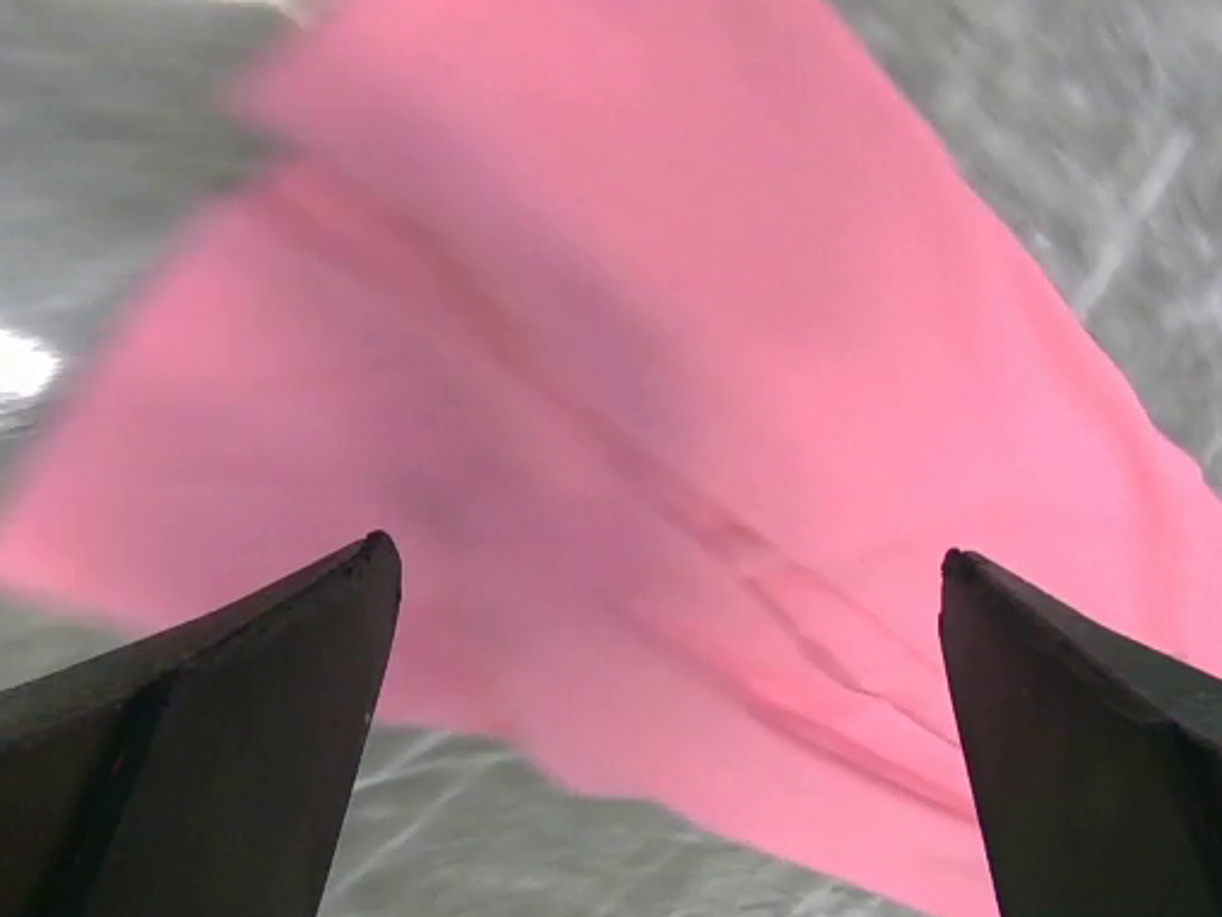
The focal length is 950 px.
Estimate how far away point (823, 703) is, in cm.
33.2
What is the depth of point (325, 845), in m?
0.123
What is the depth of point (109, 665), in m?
0.094
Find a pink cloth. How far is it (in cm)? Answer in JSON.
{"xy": [619, 304], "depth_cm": 24.6}
